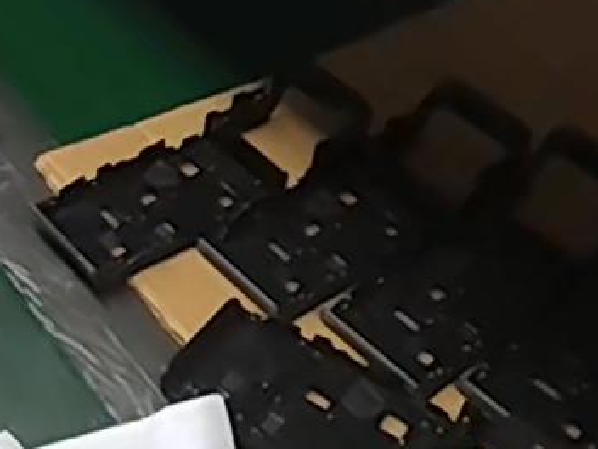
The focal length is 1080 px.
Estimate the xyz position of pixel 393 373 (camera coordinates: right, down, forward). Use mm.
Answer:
(50, 80, 590)

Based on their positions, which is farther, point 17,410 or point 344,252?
point 344,252

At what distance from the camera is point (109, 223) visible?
0.65m

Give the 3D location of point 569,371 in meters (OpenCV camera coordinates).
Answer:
(0.148, 0.081, 0.613)

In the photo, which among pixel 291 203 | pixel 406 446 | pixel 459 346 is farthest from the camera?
pixel 291 203

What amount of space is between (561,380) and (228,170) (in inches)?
9.53

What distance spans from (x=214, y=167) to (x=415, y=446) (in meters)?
0.24

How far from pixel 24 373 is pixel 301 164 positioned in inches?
9.15

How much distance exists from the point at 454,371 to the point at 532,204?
0.14 m

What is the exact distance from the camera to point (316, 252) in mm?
655

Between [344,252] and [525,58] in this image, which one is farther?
[525,58]

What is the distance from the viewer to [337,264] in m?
0.65

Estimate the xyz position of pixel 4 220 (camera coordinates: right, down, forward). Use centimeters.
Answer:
(-18.6, -0.3, 66.5)

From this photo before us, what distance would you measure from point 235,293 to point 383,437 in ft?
0.39

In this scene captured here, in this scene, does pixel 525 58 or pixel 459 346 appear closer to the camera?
pixel 459 346

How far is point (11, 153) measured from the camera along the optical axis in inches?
27.99

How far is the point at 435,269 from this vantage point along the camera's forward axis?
0.66 metres

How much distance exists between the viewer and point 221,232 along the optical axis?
2.156 ft

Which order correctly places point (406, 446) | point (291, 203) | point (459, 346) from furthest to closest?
1. point (291, 203)
2. point (459, 346)
3. point (406, 446)

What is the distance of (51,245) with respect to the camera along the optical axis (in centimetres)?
65.3

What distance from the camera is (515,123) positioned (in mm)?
716

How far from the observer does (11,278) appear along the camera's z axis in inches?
24.65

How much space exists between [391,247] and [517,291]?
0.254ft
